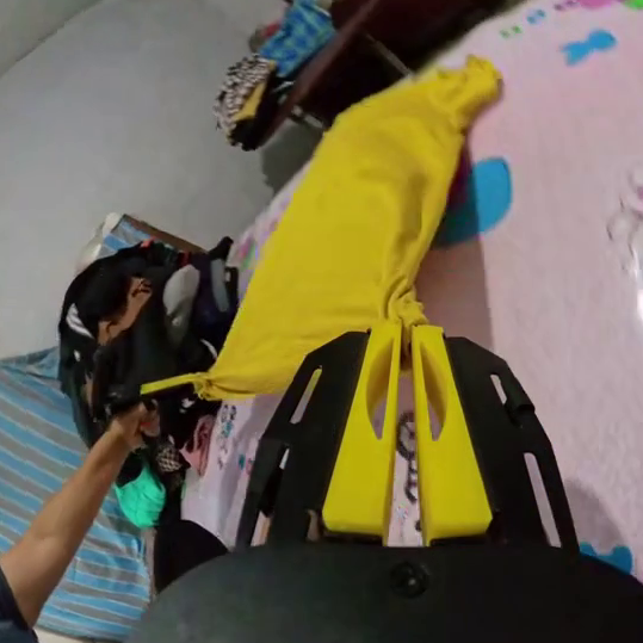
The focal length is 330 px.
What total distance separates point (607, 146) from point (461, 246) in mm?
214

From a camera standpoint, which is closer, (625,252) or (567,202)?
(625,252)

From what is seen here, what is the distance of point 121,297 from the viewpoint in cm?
101.4

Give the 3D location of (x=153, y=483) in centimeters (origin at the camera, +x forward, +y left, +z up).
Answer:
(112.0, 65.6, -58.5)

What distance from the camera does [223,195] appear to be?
100.96 inches

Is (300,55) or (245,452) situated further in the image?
(300,55)

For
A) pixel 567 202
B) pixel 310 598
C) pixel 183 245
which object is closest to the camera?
pixel 310 598

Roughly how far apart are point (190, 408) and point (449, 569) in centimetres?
105.0

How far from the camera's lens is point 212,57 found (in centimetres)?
254.5

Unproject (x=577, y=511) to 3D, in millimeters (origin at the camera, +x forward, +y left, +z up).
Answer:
(180, -186, -150)

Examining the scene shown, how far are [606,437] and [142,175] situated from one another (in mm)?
2839

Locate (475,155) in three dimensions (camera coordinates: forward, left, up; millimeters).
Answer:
(413, -212, 243)

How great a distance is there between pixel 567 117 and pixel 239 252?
136.3cm

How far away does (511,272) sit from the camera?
1.013ft

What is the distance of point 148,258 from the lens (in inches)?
54.58

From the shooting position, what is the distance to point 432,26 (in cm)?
197.9

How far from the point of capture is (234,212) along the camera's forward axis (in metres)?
2.60

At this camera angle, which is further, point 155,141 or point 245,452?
point 155,141

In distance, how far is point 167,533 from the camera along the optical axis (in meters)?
0.63

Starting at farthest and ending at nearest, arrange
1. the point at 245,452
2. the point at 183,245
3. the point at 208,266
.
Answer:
the point at 183,245 → the point at 208,266 → the point at 245,452

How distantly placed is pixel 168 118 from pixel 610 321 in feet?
10.15

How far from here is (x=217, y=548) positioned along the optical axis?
2.020 feet
